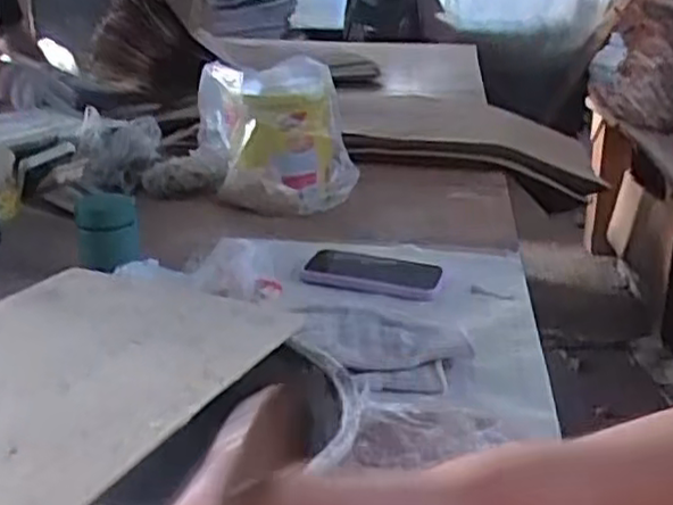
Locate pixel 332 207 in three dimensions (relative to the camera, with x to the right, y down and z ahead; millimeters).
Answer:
(-6, -64, 1115)

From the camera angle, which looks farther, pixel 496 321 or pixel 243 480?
pixel 496 321

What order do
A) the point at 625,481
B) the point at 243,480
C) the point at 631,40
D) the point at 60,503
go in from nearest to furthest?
the point at 243,480
the point at 625,481
the point at 60,503
the point at 631,40

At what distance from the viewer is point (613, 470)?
296 mm

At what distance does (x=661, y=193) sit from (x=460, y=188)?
1170 mm

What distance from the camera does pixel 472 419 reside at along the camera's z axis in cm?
51.2

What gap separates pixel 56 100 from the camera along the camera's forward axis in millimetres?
1569

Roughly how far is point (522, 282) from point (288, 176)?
1.204 feet

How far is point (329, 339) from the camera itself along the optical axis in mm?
695

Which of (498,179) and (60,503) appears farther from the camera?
(498,179)

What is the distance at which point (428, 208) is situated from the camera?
115.1 centimetres

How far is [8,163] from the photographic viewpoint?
3.492 ft

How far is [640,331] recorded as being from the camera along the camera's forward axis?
6.835 feet

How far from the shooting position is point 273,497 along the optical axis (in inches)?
8.68

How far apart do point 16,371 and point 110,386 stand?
0.239 ft

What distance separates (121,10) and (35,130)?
1107mm

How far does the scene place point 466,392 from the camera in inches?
25.77

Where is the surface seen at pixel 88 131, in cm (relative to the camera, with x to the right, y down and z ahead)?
(-38.9, -19.0, 121.4)

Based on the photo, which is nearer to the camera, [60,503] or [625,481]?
[625,481]

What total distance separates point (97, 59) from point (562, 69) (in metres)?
1.55

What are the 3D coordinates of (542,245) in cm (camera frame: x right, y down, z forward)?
(66.9, -2.4, 258.5)

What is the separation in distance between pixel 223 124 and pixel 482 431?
29.96 inches

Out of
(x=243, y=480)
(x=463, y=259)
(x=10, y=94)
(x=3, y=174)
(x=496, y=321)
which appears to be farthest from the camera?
(x=10, y=94)
